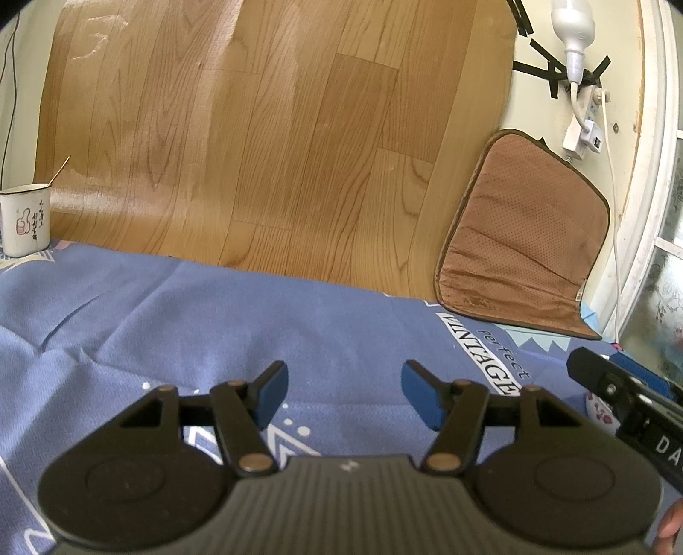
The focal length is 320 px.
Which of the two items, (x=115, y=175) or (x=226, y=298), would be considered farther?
(x=115, y=175)

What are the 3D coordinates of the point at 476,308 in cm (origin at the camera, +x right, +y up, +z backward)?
(18.5, -2.3, -43.6)

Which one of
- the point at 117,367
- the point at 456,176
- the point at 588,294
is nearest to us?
the point at 117,367

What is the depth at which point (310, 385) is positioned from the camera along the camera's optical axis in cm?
21.3

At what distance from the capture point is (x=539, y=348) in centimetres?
36.1

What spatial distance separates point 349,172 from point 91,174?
0.409 m

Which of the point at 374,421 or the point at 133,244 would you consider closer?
the point at 374,421

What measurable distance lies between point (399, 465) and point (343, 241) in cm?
41.0

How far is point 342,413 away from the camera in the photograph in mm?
192

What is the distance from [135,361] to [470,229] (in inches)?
18.11

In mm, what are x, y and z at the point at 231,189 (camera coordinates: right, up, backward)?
(-163, 144, -403)

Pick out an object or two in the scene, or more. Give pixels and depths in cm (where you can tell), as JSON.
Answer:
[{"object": "blue cloth", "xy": [214, 316], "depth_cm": 26.0}, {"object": "mug", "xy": [24, 220]}]

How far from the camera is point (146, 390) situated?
159mm

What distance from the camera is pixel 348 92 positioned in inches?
14.39

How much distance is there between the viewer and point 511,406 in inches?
3.47

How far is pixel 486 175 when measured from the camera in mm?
427

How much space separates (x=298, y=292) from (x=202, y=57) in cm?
35.5

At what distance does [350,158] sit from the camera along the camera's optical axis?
1.341 feet
